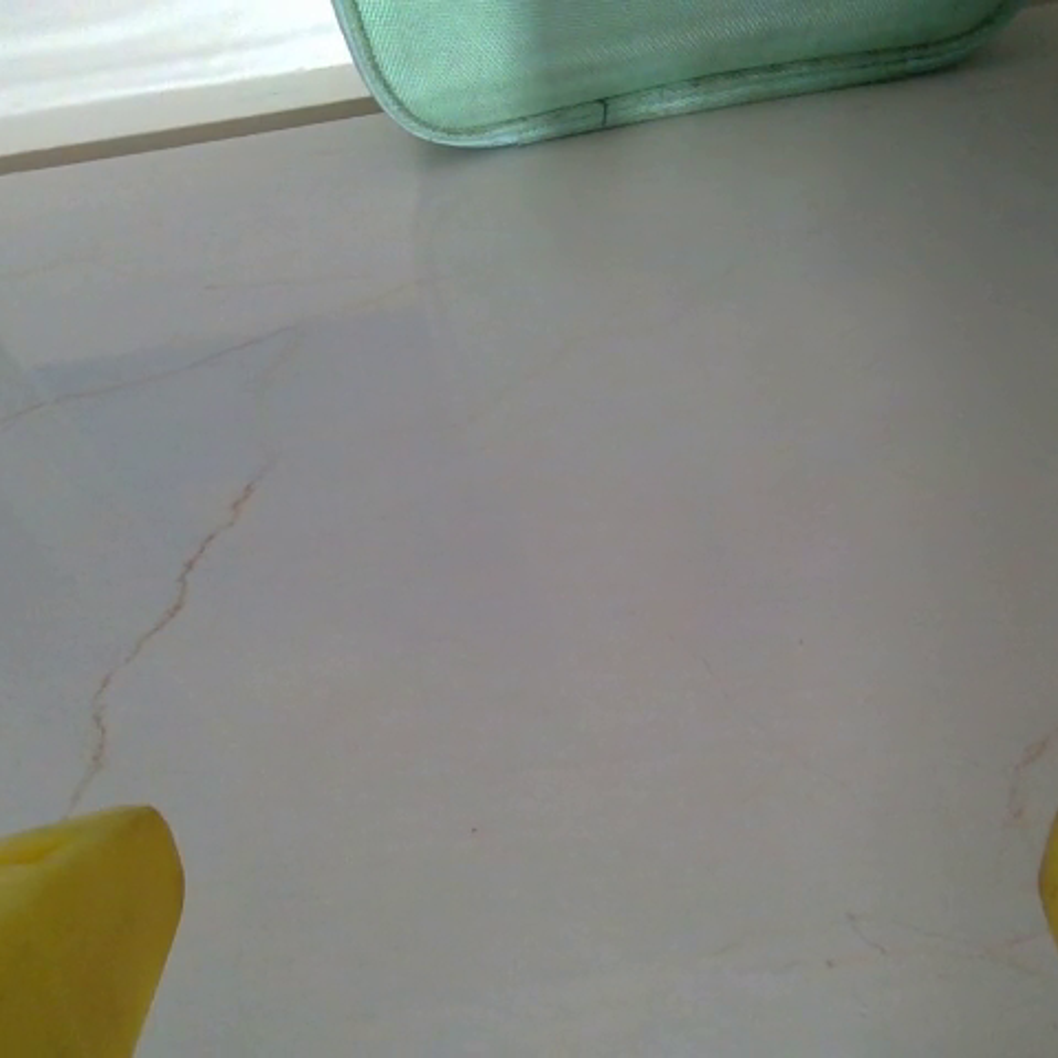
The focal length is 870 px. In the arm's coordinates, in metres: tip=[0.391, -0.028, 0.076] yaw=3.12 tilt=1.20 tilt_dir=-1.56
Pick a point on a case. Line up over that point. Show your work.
Case: pixel (657, 56)
Spot straight below the gripper: (641, 1004)
Offset right in the image ≈ 0.020 m
Offset up in the image ≈ 0.303 m
Image right, in the arm's axes = (cos(yaw), sin(yaw)) = (cos(3.12), sin(3.12)) = (-1.000, 0.022)
Image up, in the arm's axes = (-sin(yaw), cos(yaw)) = (-0.022, -1.000)
Move = offset right × image right + offset up × image up = 0.020 × (-1.000, 0.022) + 0.303 × (-0.022, -1.000) = (-0.027, -0.303) m
New position = tip + move = (0.391, -0.028) + (-0.027, -0.303) = (0.364, -0.331) m
Distance to move = √((-0.027)² + (-0.303)²) = 0.304 m
Already lined up (within 0.02 m)? 0.304 ≥ 0.02, so no
